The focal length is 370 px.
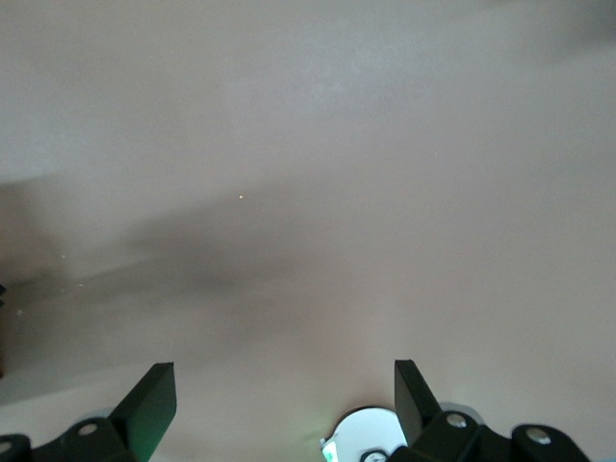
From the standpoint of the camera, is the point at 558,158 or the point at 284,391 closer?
the point at 558,158

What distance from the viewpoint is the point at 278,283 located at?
25.12 inches

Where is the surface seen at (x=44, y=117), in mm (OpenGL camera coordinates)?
(-397, 171, -552)

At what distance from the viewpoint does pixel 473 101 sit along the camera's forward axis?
22.16 inches

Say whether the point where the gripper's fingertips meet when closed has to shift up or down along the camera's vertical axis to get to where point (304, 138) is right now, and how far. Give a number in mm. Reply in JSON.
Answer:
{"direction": "up", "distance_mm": 204}

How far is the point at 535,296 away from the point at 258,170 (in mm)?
532

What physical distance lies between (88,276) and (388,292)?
513 mm

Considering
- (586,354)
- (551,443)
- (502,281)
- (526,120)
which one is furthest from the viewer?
(586,354)

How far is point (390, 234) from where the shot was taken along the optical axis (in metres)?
0.618

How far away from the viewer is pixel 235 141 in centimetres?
57.0

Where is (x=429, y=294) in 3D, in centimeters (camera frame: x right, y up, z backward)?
(20.9, -10.8, -65.2)

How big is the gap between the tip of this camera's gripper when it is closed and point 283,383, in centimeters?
57.8

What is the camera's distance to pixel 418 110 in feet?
1.852

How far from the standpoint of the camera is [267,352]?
2.218 ft

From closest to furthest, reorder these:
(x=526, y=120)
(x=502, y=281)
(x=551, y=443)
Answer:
(x=551, y=443)
(x=526, y=120)
(x=502, y=281)

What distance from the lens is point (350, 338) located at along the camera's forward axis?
672mm

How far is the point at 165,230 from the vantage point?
606 millimetres

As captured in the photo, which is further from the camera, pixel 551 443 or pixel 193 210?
pixel 193 210

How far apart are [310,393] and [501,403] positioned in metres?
0.377

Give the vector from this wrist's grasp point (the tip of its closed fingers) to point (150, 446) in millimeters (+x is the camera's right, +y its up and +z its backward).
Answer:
(-43, -12, 40)

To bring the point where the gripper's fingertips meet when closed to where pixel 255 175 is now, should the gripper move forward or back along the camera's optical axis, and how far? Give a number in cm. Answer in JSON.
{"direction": "forward", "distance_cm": 42.2}

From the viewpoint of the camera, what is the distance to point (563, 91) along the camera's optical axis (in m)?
0.562

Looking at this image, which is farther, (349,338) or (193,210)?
(349,338)

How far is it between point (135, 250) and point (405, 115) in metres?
0.485

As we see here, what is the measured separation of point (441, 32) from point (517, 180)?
260 mm

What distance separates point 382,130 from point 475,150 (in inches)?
6.02

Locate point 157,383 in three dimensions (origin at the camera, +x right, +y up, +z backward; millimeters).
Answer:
(-55, -54, -133)
